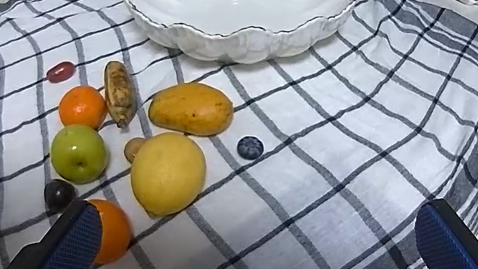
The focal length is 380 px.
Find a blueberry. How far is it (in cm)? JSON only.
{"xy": [251, 148], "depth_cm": 31.4}
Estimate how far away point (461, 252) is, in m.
0.08
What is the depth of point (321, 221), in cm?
29.1
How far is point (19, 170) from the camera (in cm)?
29.7
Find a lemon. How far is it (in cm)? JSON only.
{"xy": [167, 174], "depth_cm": 25.3}
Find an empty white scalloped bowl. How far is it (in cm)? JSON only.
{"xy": [240, 2], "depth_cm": 51.9}
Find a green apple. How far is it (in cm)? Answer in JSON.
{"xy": [77, 154], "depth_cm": 27.2}
